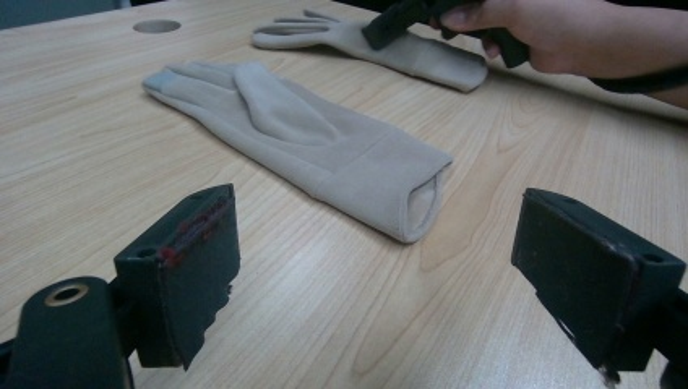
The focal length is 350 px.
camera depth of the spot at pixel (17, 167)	20.2 cm
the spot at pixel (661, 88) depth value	28.5 cm
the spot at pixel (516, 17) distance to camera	29.0 cm
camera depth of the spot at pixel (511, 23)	29.4 cm
